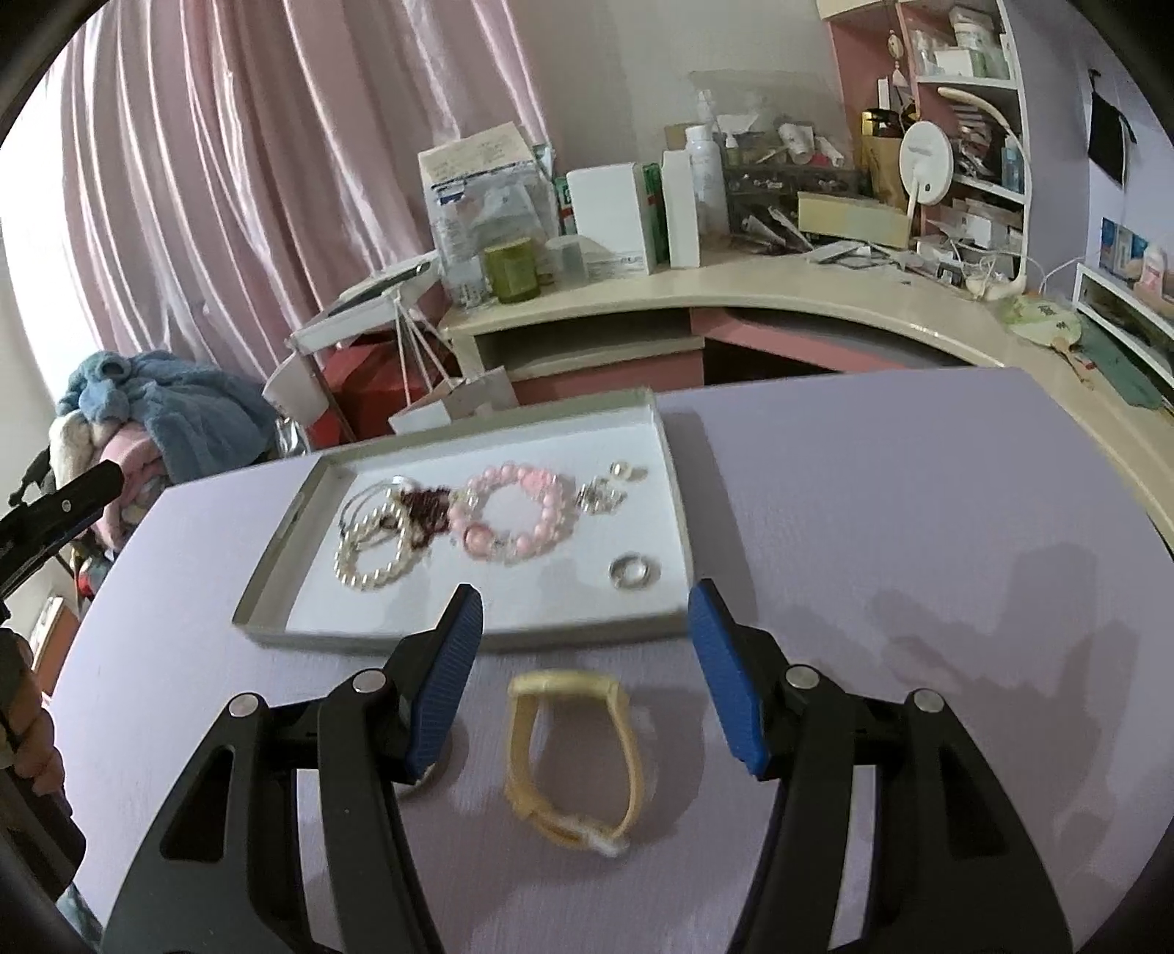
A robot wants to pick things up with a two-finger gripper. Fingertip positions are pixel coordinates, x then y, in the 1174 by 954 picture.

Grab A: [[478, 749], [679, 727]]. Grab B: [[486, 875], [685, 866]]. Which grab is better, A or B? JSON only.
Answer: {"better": "A", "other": "slips"}

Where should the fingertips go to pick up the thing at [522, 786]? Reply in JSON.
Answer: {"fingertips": [[492, 772], [672, 768]]}

